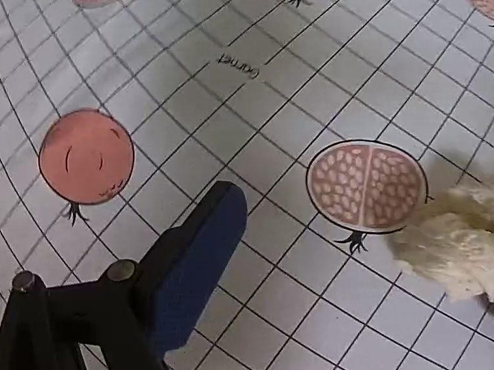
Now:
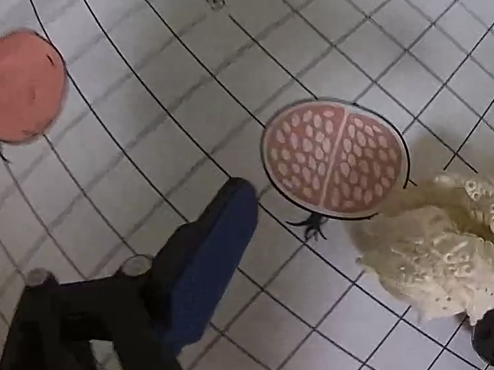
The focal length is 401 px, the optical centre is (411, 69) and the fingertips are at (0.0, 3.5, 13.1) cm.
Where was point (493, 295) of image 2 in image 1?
out of view
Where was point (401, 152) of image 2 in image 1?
[419, 175]
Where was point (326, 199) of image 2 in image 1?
[363, 219]
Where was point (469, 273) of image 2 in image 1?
[480, 257]
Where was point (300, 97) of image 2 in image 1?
[332, 141]
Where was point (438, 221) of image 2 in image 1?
[453, 222]
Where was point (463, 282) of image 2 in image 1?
[477, 264]
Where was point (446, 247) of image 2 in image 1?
[460, 239]
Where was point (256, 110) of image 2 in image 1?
[298, 155]
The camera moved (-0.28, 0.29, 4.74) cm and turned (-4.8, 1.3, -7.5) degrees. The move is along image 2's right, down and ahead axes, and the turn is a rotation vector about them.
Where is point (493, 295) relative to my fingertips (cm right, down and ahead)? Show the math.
In image 1: out of view, so can't triangulate
Depth by eye: about 13.3 cm
Right of the camera: about 3.1 cm
Down from the camera: about 8.6 cm
From the fingertips = (right, down, depth) - fingertips = (3.1, 8.6, 13.3) - (0.0, 3.5, 13.1) = (3.1, 5.1, 0.2) cm
Would the fingertips close on that exact spot? no
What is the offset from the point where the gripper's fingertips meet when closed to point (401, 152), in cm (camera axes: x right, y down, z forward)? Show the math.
In image 1: (419, 175)
Lens distortion: too large to triangulate
Depth by eye: about 20.2 cm
Right of the camera = (x - centre x) * depth / focal length = (401 - 411) * 20.2 / 401 = -0.5 cm
Down from the camera = (y - centre y) * depth / focal length = (152 - 69) * 20.2 / 401 = 4.2 cm
From the fingertips = (right, down, depth) - fingertips = (-0.5, 4.2, 20.2) - (0.0, 3.5, 13.1) = (-0.5, 0.7, 7.1) cm
Would the fingertips close on that exact spot? no
